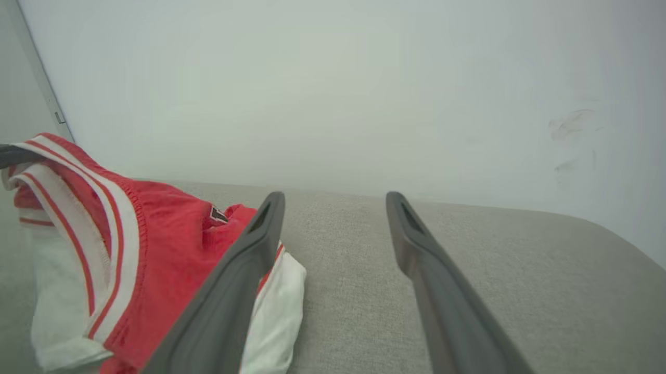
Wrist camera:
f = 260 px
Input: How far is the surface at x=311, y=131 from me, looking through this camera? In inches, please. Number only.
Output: 24.6
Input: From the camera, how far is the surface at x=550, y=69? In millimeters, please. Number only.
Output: 480
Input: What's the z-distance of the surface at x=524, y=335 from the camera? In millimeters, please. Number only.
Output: 212
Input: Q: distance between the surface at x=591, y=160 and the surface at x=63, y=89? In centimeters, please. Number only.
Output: 140.7
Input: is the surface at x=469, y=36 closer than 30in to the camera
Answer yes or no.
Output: yes
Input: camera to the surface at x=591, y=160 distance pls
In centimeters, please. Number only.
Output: 52.5
